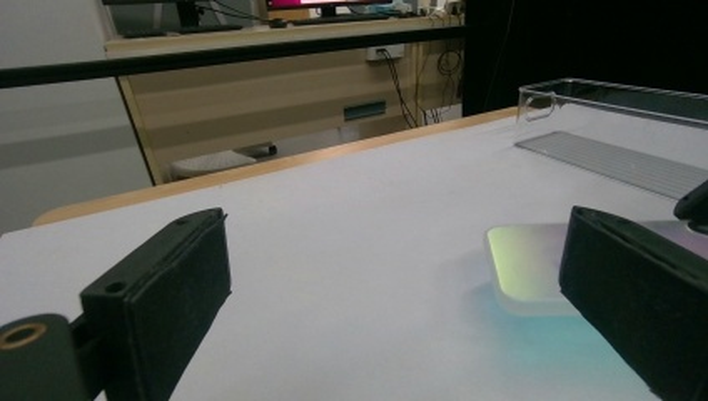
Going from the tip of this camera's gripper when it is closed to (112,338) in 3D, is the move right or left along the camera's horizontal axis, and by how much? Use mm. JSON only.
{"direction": "left", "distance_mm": 49}

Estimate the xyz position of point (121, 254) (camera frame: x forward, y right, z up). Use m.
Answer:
(0.302, -0.196, -0.046)

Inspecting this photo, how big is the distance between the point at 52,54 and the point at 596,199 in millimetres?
1385

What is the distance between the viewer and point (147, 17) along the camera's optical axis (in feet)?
5.748

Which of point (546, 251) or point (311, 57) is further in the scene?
point (311, 57)

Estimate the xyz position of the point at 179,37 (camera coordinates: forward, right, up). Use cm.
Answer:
(121.7, -59.3, 55.1)

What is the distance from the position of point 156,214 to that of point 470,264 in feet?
0.991

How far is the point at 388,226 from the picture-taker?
31.7 cm

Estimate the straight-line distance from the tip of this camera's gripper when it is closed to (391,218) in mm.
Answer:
218

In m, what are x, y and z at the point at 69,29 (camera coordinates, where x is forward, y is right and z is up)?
(1.048, -0.833, 0.499)

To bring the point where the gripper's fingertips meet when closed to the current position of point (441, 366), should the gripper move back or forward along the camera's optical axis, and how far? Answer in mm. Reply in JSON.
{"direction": "forward", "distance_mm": 76}

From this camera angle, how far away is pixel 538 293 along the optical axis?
181 millimetres

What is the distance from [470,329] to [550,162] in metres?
0.286

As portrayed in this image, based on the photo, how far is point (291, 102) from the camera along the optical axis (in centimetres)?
147.7

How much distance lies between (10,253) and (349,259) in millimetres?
300

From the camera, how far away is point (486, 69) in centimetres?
146.3

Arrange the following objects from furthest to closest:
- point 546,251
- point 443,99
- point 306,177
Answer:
1. point 443,99
2. point 306,177
3. point 546,251

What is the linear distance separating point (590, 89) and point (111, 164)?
1.397 meters

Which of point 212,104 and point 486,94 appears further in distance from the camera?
point 486,94

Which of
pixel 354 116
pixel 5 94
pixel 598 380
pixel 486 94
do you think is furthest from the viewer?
pixel 354 116

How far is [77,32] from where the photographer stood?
1.058 meters

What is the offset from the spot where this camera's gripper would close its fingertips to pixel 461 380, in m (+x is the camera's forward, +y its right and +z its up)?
(0.068, 0.044, -0.083)

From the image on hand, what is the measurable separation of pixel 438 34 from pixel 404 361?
1343 mm

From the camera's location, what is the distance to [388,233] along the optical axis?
30.8cm

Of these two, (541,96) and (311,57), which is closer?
(541,96)

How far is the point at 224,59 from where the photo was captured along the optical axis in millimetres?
1020

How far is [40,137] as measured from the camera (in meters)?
1.129
